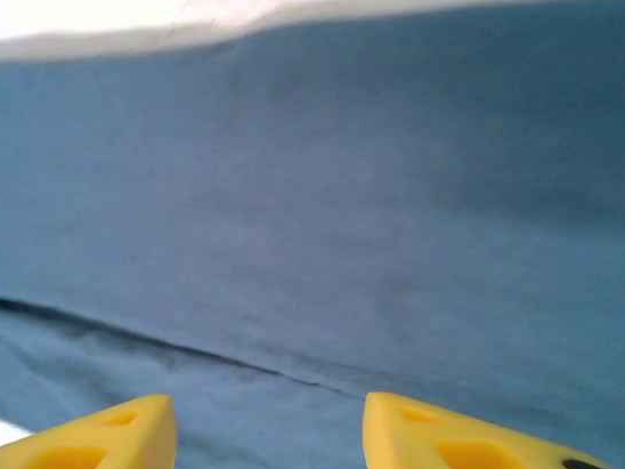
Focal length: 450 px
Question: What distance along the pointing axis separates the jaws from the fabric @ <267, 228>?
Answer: 7.1cm along the approach axis.

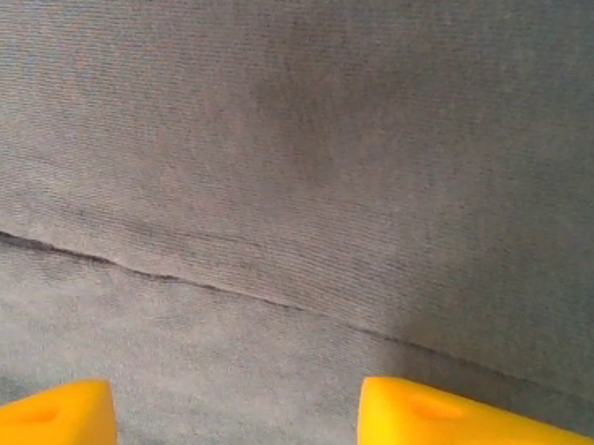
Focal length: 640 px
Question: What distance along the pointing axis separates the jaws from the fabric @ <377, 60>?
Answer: 1.3cm along the approach axis.

